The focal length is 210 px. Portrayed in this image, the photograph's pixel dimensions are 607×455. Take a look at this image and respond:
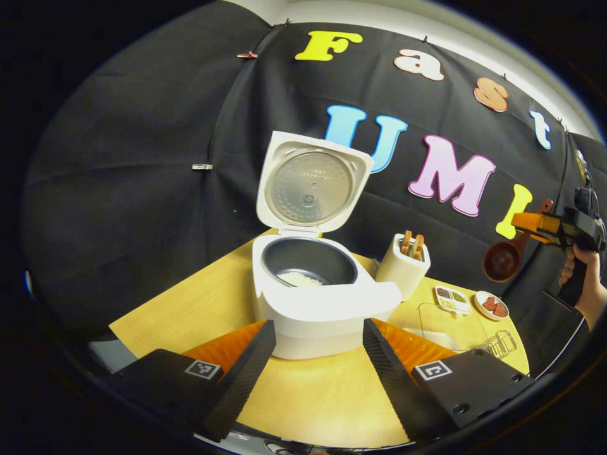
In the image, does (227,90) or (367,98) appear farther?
(227,90)

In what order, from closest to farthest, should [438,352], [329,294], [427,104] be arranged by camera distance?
[438,352] → [329,294] → [427,104]

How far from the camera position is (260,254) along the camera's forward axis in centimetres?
39.3

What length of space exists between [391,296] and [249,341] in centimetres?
23.5

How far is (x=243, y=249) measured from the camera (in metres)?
0.647

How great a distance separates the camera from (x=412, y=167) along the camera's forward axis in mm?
676

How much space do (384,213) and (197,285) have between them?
2.348ft

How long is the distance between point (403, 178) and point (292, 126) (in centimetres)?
52.0

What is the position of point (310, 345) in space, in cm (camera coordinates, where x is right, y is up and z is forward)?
(0.8, -20.1, 25.6)

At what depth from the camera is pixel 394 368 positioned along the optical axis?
0.232 feet

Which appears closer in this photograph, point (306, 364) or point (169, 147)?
point (306, 364)

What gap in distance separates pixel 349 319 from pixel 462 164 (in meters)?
0.800

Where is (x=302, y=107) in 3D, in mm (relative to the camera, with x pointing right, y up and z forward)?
(-15, 590, 728)

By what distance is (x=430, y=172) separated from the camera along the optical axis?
653mm

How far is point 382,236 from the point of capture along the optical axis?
0.797m

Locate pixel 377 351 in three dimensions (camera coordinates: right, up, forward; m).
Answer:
(0.046, -0.089, 0.099)

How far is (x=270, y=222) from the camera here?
466 mm

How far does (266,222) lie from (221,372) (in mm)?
408

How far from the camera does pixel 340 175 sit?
0.435 m

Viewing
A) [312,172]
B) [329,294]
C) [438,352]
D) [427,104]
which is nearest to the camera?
[438,352]

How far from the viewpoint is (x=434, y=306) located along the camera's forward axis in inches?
20.13

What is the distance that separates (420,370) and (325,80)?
1004mm

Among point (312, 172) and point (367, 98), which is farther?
point (367, 98)
